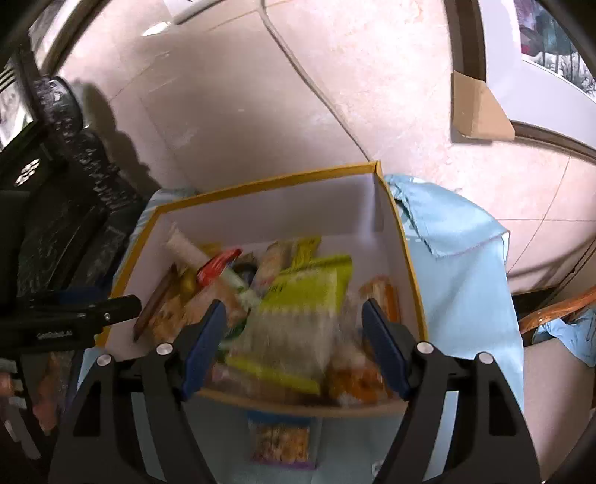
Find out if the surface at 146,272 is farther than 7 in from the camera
yes
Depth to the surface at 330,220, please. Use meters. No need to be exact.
~0.30 m
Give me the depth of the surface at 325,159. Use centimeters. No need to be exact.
~33 cm
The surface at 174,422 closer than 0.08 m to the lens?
yes
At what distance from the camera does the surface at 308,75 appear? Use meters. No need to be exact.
~0.23 m
